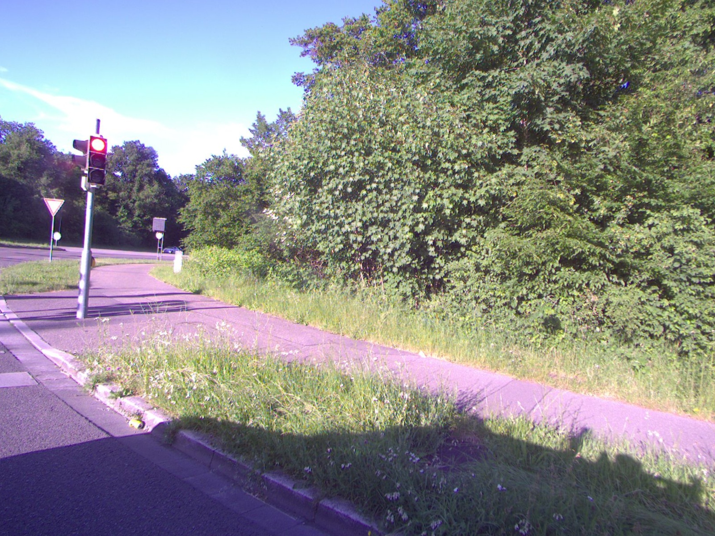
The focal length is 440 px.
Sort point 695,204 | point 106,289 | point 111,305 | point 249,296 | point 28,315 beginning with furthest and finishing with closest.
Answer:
point 106,289 > point 249,296 > point 111,305 > point 28,315 > point 695,204

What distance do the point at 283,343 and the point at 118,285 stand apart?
953 centimetres

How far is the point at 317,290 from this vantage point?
1201 centimetres

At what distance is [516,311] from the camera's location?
8.40 m

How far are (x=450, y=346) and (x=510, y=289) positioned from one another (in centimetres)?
193

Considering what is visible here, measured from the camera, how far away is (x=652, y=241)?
7020mm

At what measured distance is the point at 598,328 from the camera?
796 centimetres

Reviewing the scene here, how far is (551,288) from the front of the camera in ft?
27.0

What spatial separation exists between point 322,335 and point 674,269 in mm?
6107

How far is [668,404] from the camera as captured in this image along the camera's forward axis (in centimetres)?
571

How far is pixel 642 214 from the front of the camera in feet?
26.5

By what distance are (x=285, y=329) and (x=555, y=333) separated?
5037 millimetres

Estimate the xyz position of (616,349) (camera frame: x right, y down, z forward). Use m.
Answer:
(4.30, 1.31, 7.25)

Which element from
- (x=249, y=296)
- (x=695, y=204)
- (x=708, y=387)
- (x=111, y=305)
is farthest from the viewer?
(x=249, y=296)

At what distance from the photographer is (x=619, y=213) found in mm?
7884

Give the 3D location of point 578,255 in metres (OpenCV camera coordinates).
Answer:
(3.82, -0.20, 7.60)

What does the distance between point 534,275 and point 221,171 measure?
24321mm

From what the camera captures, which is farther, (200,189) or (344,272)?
(200,189)

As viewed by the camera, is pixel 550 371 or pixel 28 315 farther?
pixel 28 315

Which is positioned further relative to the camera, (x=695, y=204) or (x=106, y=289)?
(x=106, y=289)

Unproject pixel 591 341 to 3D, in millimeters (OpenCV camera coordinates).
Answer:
(4007, 1203, 7473)

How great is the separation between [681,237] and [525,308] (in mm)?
2607

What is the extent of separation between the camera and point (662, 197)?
7328mm
